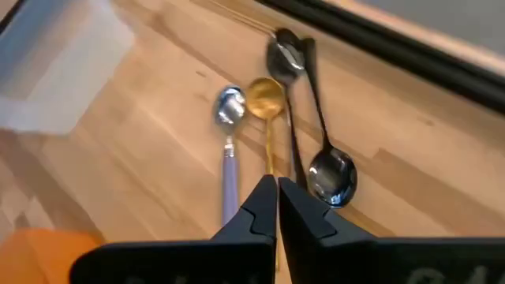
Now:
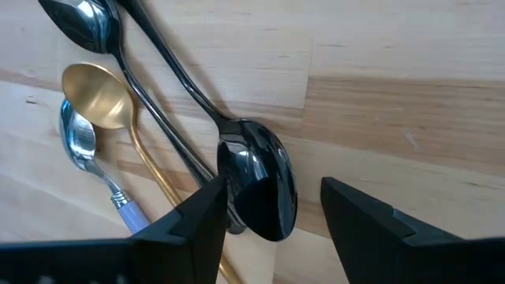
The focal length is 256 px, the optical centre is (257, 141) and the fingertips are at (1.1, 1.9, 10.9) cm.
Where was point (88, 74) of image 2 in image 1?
[272, 86]
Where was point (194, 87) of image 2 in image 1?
[322, 122]
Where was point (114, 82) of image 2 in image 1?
[281, 97]
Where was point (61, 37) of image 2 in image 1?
[254, 59]
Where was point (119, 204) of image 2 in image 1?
[227, 155]
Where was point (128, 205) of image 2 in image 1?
[232, 158]
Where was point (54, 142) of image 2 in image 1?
[197, 102]
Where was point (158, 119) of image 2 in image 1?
[289, 126]
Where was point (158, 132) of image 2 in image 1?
[282, 132]
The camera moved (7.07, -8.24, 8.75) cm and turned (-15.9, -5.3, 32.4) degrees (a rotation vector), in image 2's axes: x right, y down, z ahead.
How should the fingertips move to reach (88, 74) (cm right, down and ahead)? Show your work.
Same point in image 1: (272, 86)
Lens distortion: small
With the camera's turn undone = (272, 86) rotated by (15.9, 5.3, -32.4) degrees = (241, 2)
Disparity in x = 241 − 88 = 153 px
Pixels from centre = 241 − 257 = -16 px
Depth = (focal length × move right − pixels from centre × move ahead) / disparity = (256 × 7.07 − (-16) × 8.75) / 153 = (1809.92 − (-140)) / 153 = 1949.92 / 153 = 12.7 cm
Right of the camera = (x − centre x) × depth / focal length = (88 − 257) × 12.7 / 256 = -8.4 cm
Down from the camera = (y − centre y) × depth / focal length = (74 − 141) × 12.7 / 256 = -3.3 cm
Offset = (right, down, depth) − fingertips = (-8.4, -3.3, 12.7) − (1.1, 1.9, 10.9) = (-9.5, -5.2, 1.8) cm
Is that point where the fingertips would close? no
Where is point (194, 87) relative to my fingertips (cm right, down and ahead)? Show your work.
Same point in image 1: (322, 122)
Lens distortion: small
With the camera's turn undone = (322, 122) rotated by (15.9, 5.3, -32.4) degrees = (309, 6)
Disparity in x = 309 − 194 = 115 px
Pixels from centre = 309 − 257 = 52 px
Depth = (focal length × move right − pixels from centre × move ahead) / disparity = (256 × 7.07 − 52 × 8.75) / 115 = (1809.92 − 455) / 115 = 1354.92 / 115 = 11.8 cm
Right of the camera = (x − centre x) × depth / focal length = (194 − 257) × 11.8 / 256 = -2.9 cm
Down from the camera = (y − centre y) × depth / focal length = (87 − 141) × 11.8 / 256 = -2.5 cm
Offset = (right, down, depth) − fingertips = (-2.9, -2.5, 11.8) − (1.1, 1.9, 10.9) = (-4.0, -4.4, 0.9) cm
Is that point where the fingertips would close? no
